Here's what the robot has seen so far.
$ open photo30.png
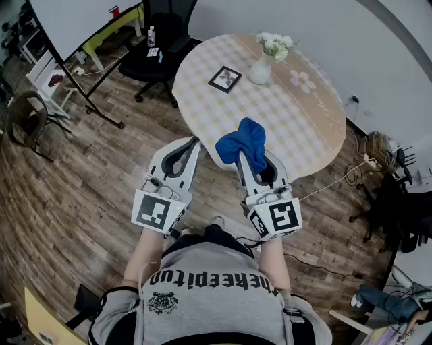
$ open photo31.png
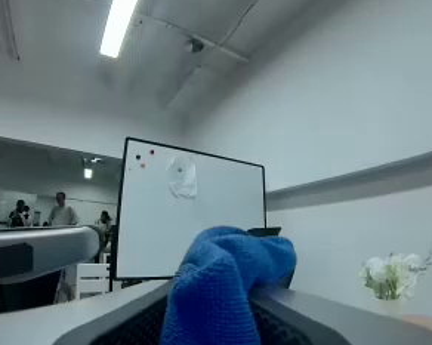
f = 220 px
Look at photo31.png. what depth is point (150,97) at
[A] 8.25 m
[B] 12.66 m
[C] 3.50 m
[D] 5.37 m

C

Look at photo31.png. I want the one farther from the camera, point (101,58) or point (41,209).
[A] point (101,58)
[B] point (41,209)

B

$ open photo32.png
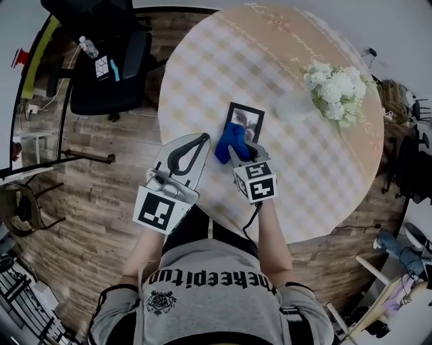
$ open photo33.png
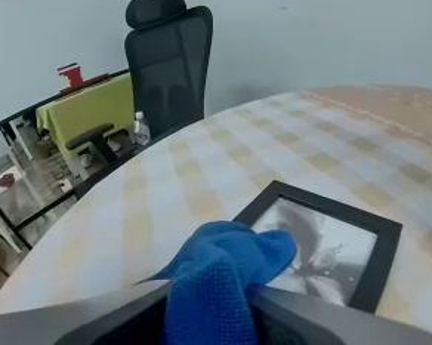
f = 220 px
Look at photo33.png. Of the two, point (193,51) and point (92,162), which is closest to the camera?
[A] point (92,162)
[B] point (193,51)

B

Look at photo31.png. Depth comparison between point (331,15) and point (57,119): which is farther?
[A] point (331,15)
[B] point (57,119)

B

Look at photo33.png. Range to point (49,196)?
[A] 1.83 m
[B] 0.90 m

A

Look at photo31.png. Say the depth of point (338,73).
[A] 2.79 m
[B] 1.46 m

B

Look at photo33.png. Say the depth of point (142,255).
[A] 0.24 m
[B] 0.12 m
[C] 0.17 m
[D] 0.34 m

C

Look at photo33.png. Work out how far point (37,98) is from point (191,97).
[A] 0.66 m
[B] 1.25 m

A

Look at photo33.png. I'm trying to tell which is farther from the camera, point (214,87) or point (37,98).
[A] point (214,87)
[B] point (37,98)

A

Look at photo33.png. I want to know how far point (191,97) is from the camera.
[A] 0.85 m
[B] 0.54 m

A

